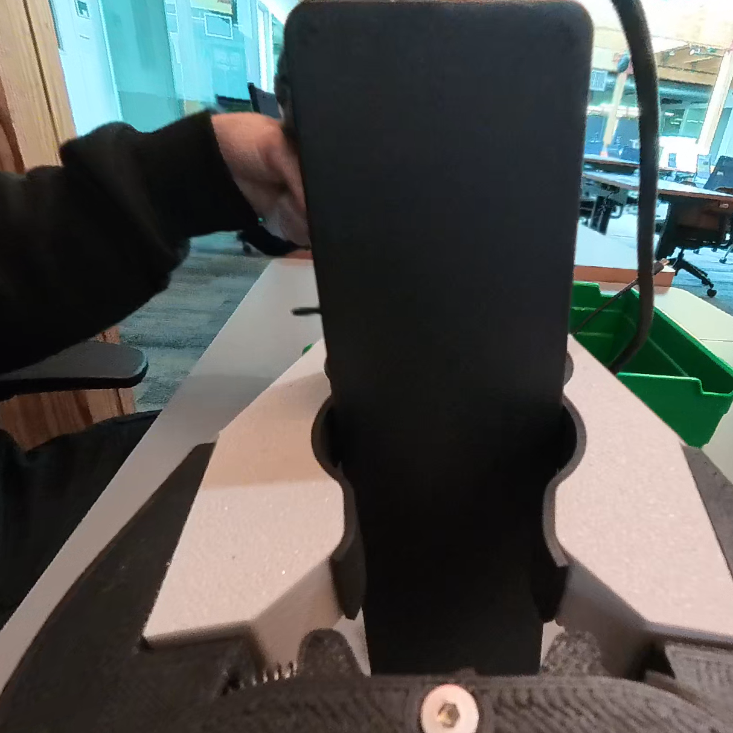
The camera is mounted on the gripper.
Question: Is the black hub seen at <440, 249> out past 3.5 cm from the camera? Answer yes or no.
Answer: Yes

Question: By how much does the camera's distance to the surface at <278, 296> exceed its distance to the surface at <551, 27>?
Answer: 61.4 cm

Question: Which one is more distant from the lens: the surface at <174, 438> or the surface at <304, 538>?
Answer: The surface at <174, 438>

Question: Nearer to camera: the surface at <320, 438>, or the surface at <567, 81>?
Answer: The surface at <567, 81>

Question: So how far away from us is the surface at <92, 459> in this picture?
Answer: 45.3 cm

